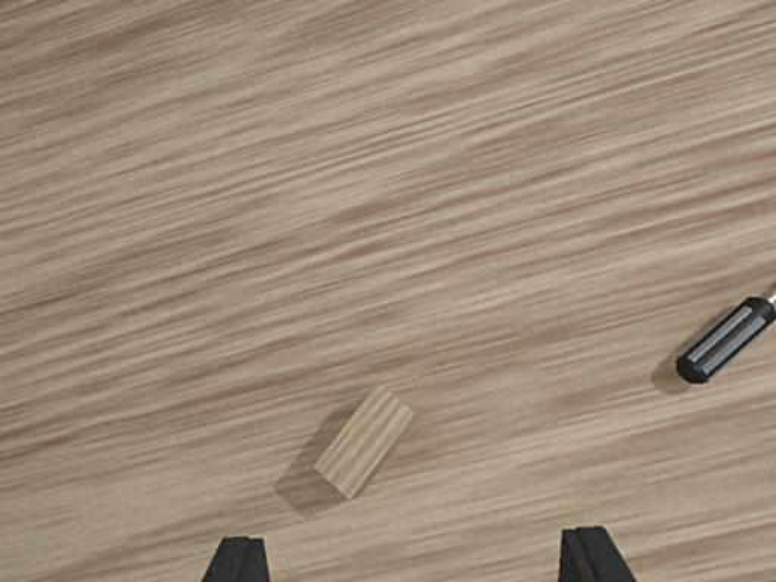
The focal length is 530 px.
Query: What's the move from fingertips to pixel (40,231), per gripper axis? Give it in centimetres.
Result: Looks like 23.1 centimeters to the left, 0.5 centimeters up and 25.4 centimeters forward.
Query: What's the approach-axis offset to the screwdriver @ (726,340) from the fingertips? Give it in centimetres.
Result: That'd be 14.5 centimeters.
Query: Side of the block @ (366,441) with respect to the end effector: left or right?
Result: The answer is left.
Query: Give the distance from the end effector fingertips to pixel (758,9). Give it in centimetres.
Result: Close to 35.7 centimeters.
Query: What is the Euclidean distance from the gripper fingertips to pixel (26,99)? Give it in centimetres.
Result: 42.1 centimeters, roughly.
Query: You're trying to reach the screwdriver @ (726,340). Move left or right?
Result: right
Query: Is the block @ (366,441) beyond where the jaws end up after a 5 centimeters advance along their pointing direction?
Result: Yes.
